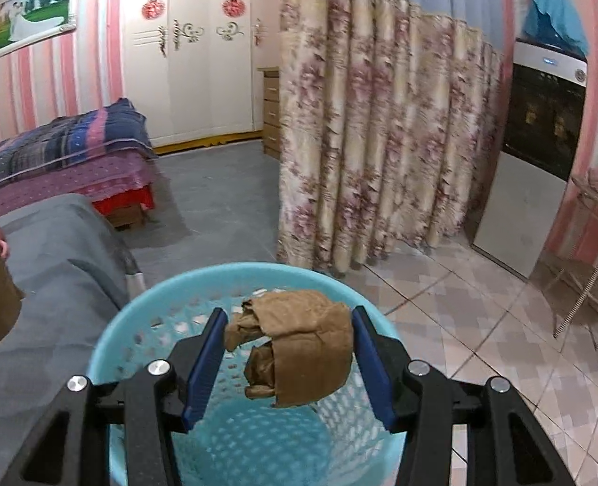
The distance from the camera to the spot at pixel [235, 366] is 1.1 feet.
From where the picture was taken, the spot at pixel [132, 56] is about 5.8 feet away.
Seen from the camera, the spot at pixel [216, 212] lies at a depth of 4.8 feet.
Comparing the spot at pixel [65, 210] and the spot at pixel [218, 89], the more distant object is the spot at pixel [218, 89].
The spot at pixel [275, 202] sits 5.2 feet from the camera.
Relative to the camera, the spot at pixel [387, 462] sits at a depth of 0.4 feet.
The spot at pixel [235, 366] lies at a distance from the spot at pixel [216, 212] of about 4.0 feet.
